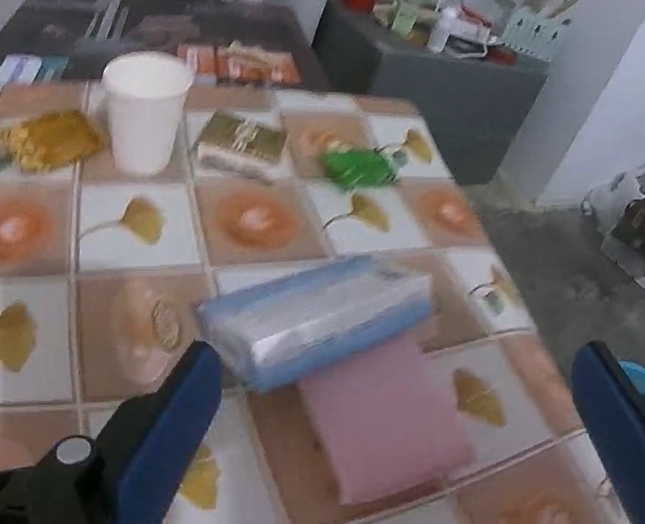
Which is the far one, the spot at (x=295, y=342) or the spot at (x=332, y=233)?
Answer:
The spot at (x=332, y=233)
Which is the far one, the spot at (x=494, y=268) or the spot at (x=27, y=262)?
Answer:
The spot at (x=494, y=268)
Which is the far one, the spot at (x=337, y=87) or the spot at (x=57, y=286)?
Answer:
The spot at (x=337, y=87)
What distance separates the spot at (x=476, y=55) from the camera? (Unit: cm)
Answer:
~108.0 cm
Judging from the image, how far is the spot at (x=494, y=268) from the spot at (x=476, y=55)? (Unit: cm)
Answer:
~83.0 cm
